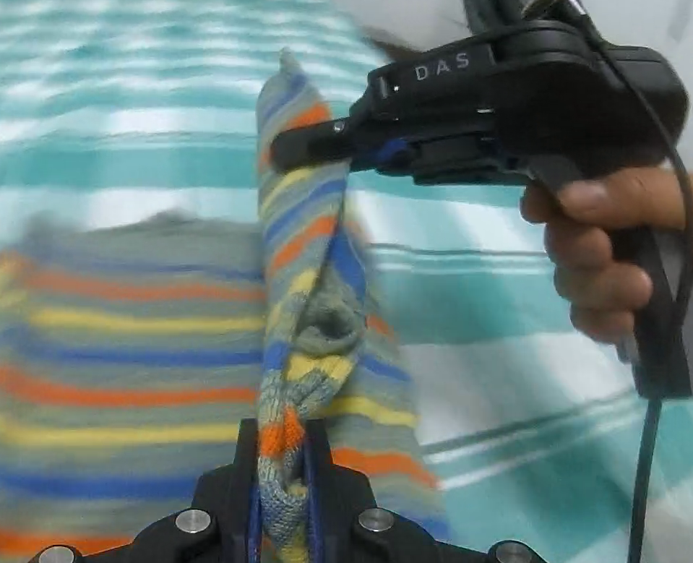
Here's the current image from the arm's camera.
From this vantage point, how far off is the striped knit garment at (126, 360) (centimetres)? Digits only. 21.9
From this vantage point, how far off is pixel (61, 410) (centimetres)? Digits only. 18.4
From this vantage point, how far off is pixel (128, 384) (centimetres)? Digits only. 20.9
